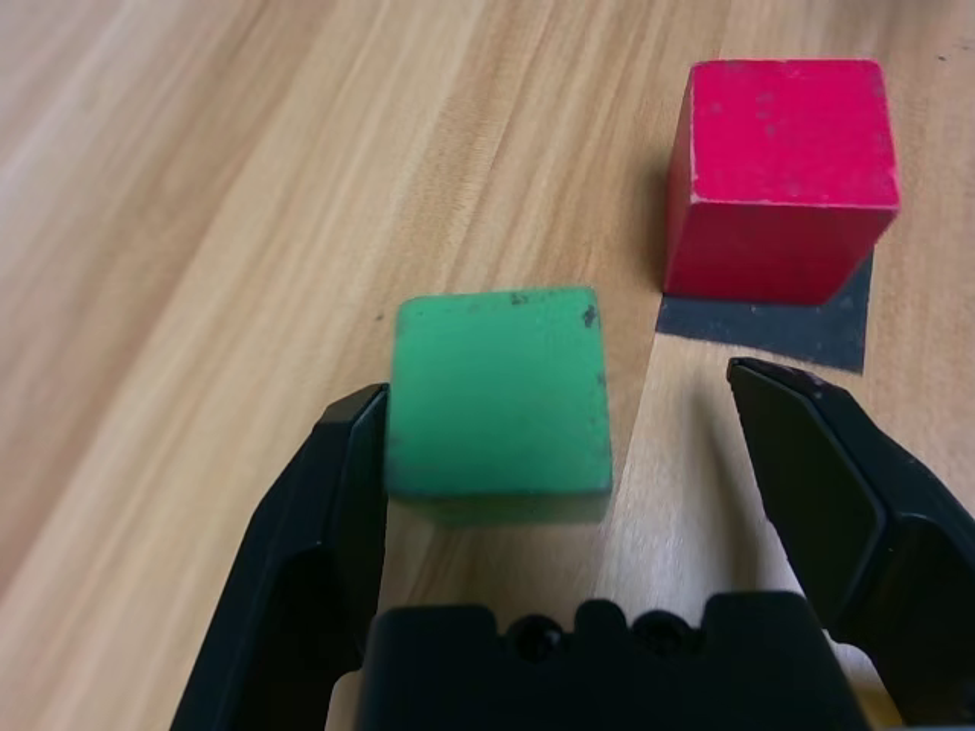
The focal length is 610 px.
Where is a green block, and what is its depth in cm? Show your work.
Position in the image: (500, 399)
Edges: (387, 409), (606, 404)
Apparent size = √((606 - 387)² + (409 - 404)²) = 219 px
Actual size ≈ 4.1 cm
Depth = focal length × actual size / apparent size = 610 × 4.1 / 219 = 11.4 cm
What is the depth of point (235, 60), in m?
0.215
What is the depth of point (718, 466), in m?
0.141
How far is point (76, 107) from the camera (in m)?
0.214
